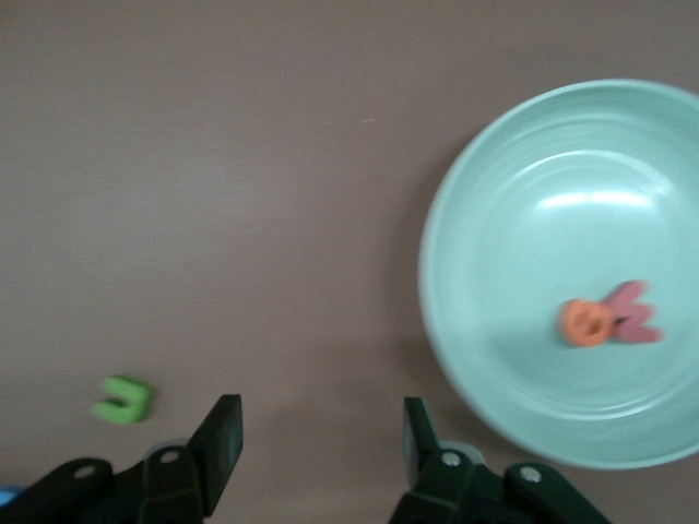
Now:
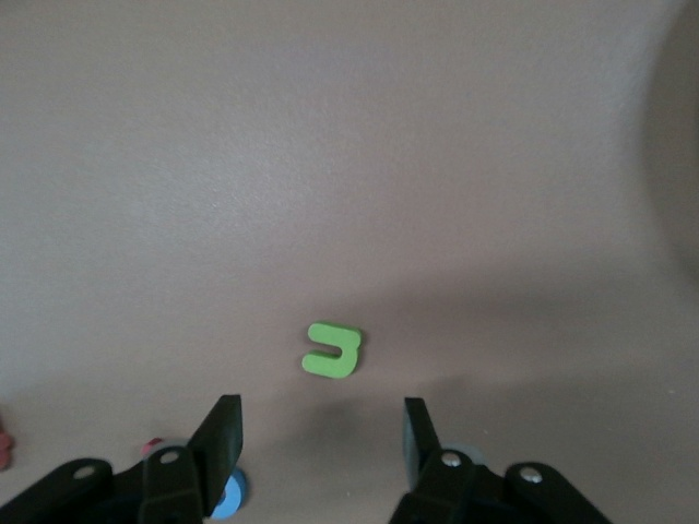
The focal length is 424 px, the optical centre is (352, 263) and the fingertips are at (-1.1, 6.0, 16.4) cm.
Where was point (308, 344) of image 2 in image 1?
[102, 393]
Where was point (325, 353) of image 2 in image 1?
[115, 402]
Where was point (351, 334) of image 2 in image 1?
[139, 389]
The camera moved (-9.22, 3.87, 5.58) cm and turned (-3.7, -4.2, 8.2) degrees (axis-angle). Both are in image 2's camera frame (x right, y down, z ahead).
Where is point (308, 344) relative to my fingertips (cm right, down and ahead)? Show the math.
In image 1: (102, 393)
Lens distortion: small
With the camera's turn undone = (102, 393) rotated by (3.7, 4.2, -8.2) degrees = (164, 389)
Shift in x = 164 - 308 = -144 px
Pixels from centre = 164 - 352 = -188 px
Depth = (focal length * move right - pixels from centre * move ahead) / shift = (424 * (-9.22) - (-188) * 5.58) / (-144) = (-3909.28 - (-1049.04)) / (-144) = -2860.24 / (-144) = 19.9 cm
Right of the camera = (x - centre x) * depth / focal length = (308 - 352) * 19.9 / 424 = -2.1 cm
Down from the camera = (y - centre y) * depth / focal length = (344 - 263) * 19.9 / 424 = 3.8 cm
Offset = (right, down, depth) - fingertips = (-2.1, 3.8, 19.9) - (-1.1, 6.0, 16.4) = (-1.0, -2.2, 3.5) cm
Between the fingers? no
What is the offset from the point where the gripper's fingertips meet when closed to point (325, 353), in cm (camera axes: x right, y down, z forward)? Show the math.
In image 1: (115, 402)
Lens distortion: small
With the camera's turn undone = (115, 402) rotated by (3.7, 4.2, -8.2) degrees = (177, 396)
Shift in x = 177 - 325 = -148 px
Pixels from centre = 177 - 352 = -175 px
Depth = (focal length * move right - pixels from centre * move ahead) / shift = (424 * (-9.22) - (-175) * 5.58) / (-148) = (-3909.28 - (-976.5)) / (-148) = -2932.78 / (-148) = 19.8 cm
Right of the camera = (x - centre x) * depth / focal length = (325 - 352) * 19.8 / 424 = -1.3 cm
Down from the camera = (y - centre y) * depth / focal length = (353 - 263) * 19.8 / 424 = 4.2 cm
Offset = (right, down, depth) - fingertips = (-1.3, 4.2, 19.8) - (-1.1, 6.0, 16.4) = (-0.2, -1.8, 3.4) cm
Between the fingers? no
